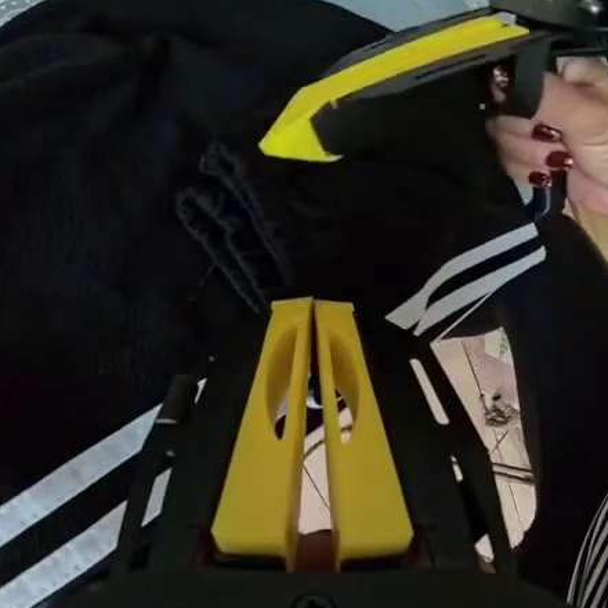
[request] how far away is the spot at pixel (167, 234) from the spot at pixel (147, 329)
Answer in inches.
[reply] 2
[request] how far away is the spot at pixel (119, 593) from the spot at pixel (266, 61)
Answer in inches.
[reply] 12
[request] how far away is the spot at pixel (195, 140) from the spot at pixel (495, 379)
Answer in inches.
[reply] 57
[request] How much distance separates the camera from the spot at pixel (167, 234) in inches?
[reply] 8
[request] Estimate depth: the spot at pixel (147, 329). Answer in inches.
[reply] 7
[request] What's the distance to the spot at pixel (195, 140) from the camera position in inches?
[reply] 8
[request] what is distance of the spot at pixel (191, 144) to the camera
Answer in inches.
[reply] 8
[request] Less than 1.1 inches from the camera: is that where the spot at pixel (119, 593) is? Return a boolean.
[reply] False
